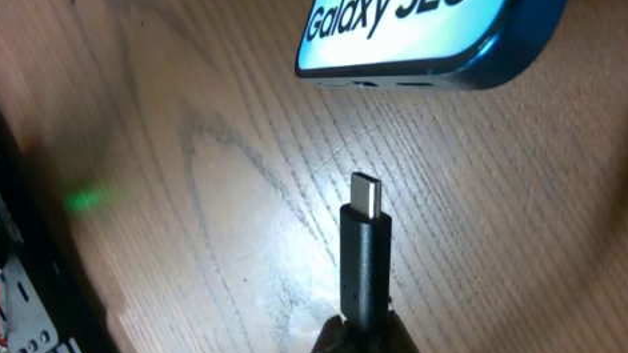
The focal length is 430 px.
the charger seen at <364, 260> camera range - 84 millimetres
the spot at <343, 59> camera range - 87 millimetres
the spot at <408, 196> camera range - 194 millimetres
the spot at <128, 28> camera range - 265 millimetres
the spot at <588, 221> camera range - 158 millimetres
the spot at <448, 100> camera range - 179 millimetres
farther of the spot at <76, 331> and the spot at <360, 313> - The spot at <76, 331>
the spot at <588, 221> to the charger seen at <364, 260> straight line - 121 millimetres
